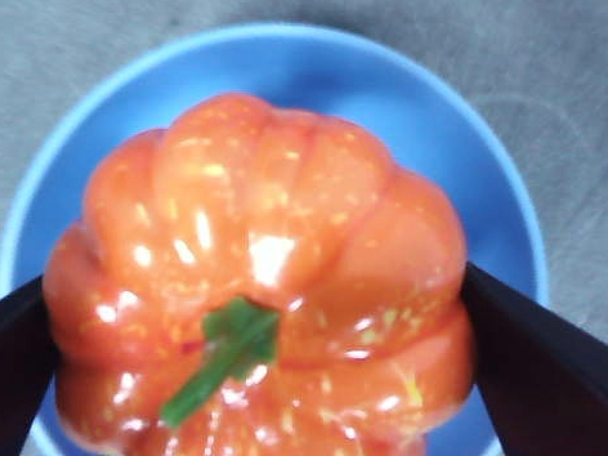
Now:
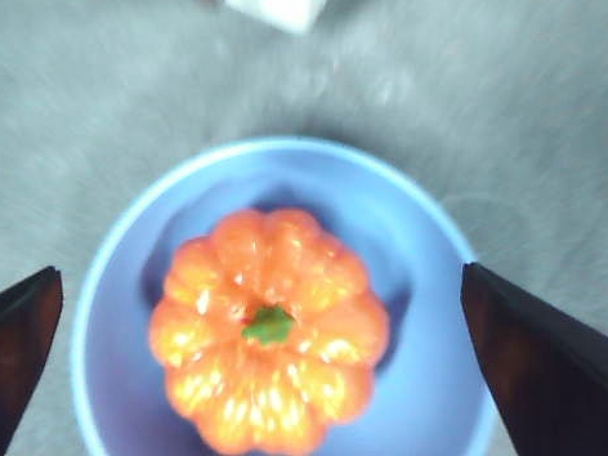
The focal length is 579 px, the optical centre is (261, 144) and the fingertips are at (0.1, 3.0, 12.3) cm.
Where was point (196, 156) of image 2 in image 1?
[160, 46]
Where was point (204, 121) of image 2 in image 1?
[169, 1]
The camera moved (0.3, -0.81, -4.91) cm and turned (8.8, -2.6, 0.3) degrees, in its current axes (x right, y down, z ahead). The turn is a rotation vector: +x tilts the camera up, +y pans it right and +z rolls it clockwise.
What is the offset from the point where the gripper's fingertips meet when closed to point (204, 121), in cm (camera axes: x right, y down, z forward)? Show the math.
Match in image 1: (169, 1)
Lens distortion: small
Corrected for the turn = (169, 1) rotated by (-8.8, 2.6, -0.3) degrees = (197, 94)
Parallax in y = 94 − 121 = -27 px
Pixels from centre = 94 − 144 = -50 px
Depth = (focal length × move down − pixels from centre × move ahead) ÷ parallax = (579 × (-0.81) − (-50) × (-4.91)) ÷ (-27) = (-468.99 − 245.5) ÷ (-27) = -714.49 ÷ (-27) = 26.5 cm
Right of the camera = (x − centre x) × depth ÷ focal length = (204 − 261) × 26.5 ÷ 579 = -2.6 cm
Down from the camera = (y − centre y) × depth ÷ focal length = (121 − 144) × 26.5 ÷ 579 = -1.1 cm
Offset = (right, down, depth) − fingertips = (-2.6, -1.1, 26.5) − (0.1, 3.0, 12.3) = (-2.7, -4.1, 14.2) cm
Between the fingers? no
